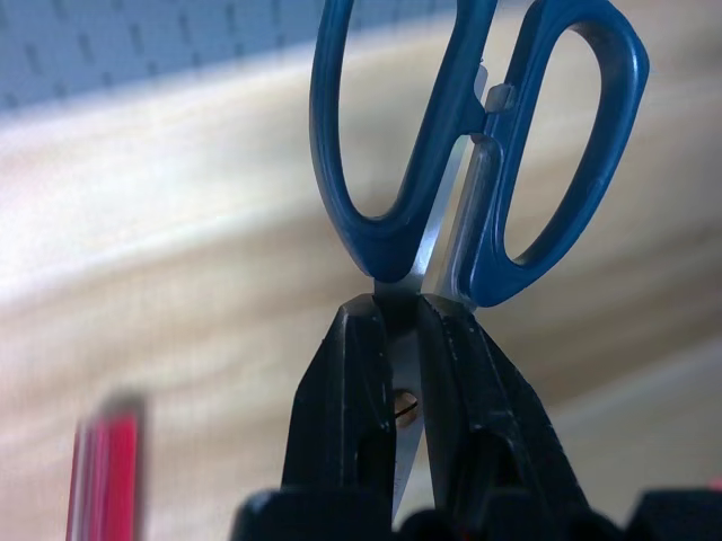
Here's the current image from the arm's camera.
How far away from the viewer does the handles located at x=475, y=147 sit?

Estimated at 99 millimeters.

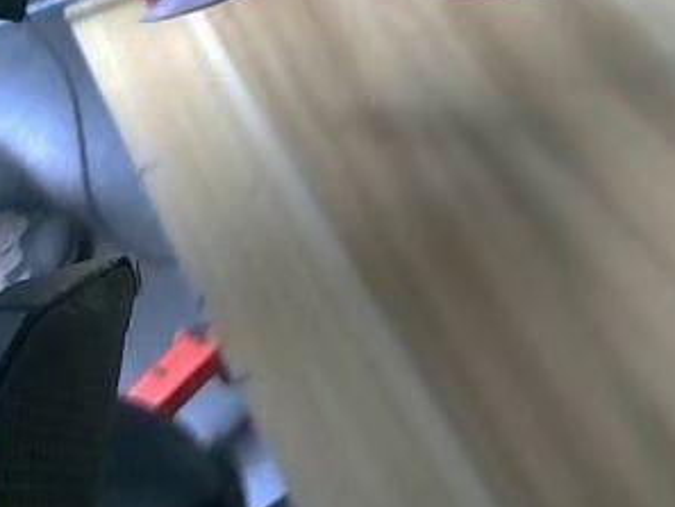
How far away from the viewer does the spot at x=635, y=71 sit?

Estimated at 296 millimeters.

